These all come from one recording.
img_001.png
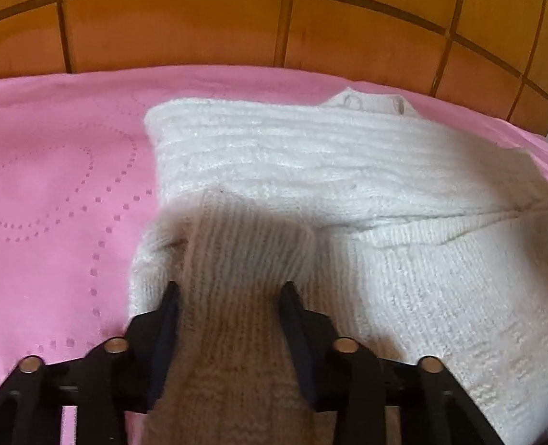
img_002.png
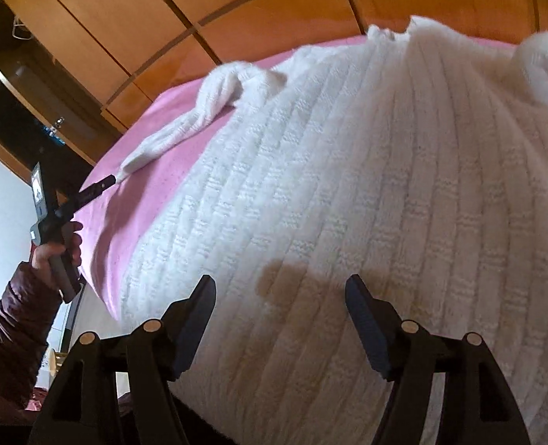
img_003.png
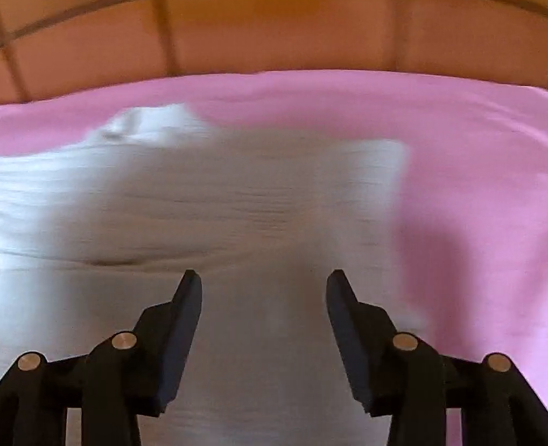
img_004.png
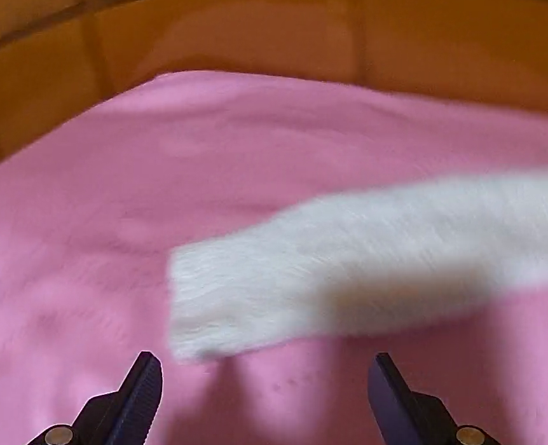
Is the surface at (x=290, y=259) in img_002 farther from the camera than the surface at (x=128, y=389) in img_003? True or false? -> True
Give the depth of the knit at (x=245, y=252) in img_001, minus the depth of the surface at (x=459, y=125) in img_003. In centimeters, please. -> -21.5 centimetres
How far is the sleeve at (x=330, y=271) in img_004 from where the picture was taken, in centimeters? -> 17.6 centimetres
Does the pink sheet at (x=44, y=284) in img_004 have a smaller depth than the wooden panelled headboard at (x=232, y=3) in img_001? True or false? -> True
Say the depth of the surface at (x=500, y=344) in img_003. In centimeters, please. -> 15.6 centimetres
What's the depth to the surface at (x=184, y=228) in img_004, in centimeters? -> 22.8 centimetres
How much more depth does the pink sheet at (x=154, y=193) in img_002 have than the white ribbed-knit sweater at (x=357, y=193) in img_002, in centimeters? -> 16.5 centimetres
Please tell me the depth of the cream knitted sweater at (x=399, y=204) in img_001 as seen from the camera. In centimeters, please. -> 16.1 centimetres
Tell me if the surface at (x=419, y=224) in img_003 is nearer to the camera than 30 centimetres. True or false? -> True
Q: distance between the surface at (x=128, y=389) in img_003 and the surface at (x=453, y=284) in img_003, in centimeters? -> 19.4 centimetres
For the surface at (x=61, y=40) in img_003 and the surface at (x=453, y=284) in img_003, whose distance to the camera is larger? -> The surface at (x=61, y=40) in img_003
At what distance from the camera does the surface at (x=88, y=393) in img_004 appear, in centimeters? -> 14.2 centimetres
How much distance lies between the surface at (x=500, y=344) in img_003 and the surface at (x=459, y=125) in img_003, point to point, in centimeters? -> 27.7 centimetres
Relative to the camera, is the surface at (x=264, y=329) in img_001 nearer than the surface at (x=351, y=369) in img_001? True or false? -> False
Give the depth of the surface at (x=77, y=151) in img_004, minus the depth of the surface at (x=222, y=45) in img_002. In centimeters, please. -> -13.3 centimetres
